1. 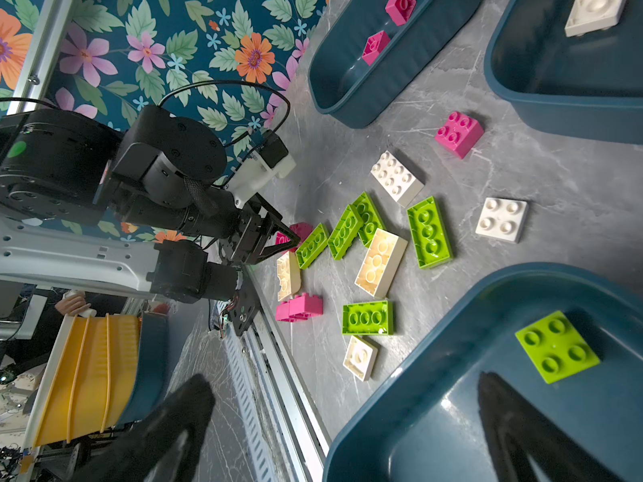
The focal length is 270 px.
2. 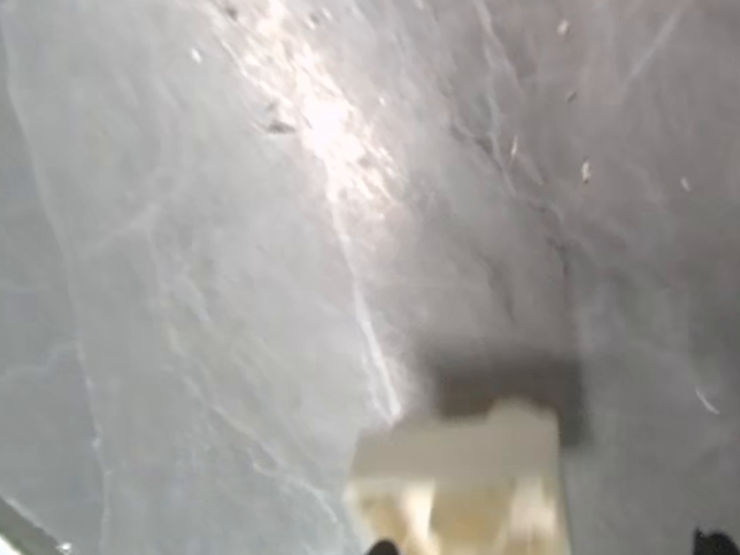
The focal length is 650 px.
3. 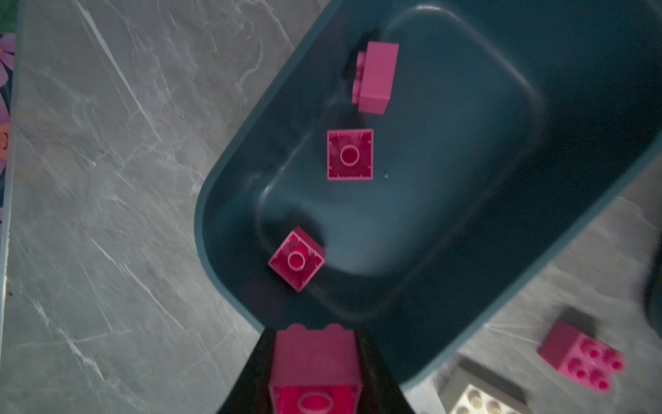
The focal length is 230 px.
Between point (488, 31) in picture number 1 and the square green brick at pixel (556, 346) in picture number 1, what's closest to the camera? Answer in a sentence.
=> In the comparison between point (488, 31) in picture number 1 and the square green brick at pixel (556, 346) in picture number 1, the closer to the camera is the square green brick at pixel (556, 346) in picture number 1.
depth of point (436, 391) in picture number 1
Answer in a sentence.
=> By my estimate, point (436, 391) in picture number 1 is 8.6 inches from the camera.
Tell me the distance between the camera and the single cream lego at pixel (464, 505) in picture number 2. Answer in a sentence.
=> The single cream lego at pixel (464, 505) in picture number 2 appears at a camera distance of 4.5 inches.
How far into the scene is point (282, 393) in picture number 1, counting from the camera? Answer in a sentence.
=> Relative to the camera, point (282, 393) in picture number 1 sits at a depth of 14.8 inches.
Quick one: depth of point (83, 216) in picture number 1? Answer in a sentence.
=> Point (83, 216) in picture number 1 lies at roughly 9.9 inches from the camera.
